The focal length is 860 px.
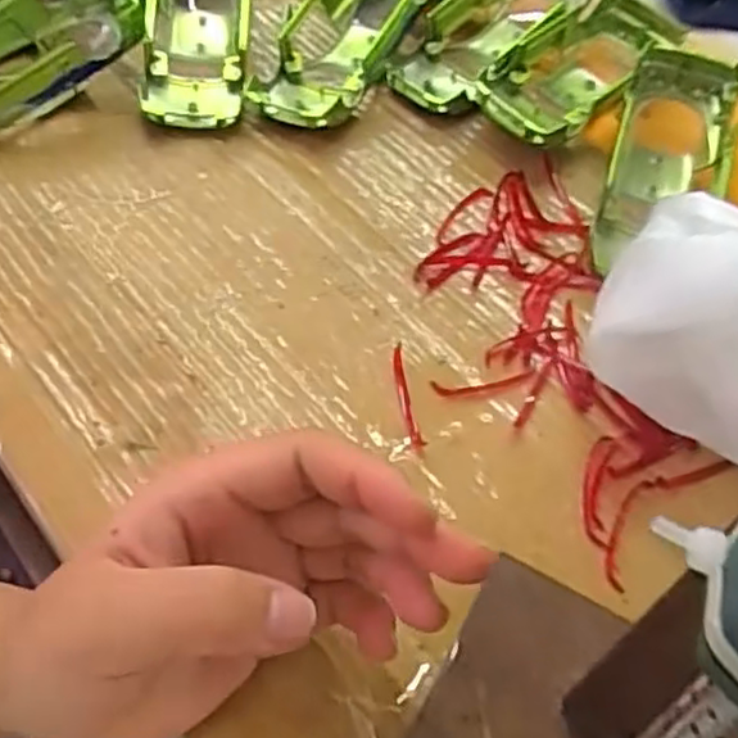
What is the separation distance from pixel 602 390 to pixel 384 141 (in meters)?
0.166

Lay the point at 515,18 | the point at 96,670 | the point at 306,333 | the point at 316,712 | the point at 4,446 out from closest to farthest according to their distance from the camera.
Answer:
the point at 96,670 < the point at 316,712 < the point at 4,446 < the point at 306,333 < the point at 515,18

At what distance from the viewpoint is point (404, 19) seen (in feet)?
1.457

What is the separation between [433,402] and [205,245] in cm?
12.4

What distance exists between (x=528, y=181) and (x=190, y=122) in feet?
0.560

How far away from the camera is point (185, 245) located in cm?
37.8

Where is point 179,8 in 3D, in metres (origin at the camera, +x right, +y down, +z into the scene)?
(-0.107, -0.204, 0.471)

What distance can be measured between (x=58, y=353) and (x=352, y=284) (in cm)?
12.4

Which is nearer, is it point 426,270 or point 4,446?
point 4,446

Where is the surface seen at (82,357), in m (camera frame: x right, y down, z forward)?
(-0.114, -0.005, 0.342)

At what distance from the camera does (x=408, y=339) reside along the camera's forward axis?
1.173 feet

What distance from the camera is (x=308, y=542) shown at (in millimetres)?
251

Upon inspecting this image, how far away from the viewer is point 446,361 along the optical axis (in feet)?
1.172

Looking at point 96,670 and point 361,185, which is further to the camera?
point 361,185

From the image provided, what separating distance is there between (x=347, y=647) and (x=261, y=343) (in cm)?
12.7

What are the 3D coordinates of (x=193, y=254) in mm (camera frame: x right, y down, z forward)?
(-77, -51, 375)

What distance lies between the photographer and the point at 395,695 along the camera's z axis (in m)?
0.281

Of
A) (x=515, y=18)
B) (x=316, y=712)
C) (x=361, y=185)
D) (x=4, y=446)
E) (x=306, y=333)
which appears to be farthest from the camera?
(x=515, y=18)

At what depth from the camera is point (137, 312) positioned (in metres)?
0.356

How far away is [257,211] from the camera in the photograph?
396 mm

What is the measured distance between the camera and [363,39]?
18.25 inches

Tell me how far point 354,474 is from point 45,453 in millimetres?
148

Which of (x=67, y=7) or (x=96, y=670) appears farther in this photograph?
(x=67, y=7)
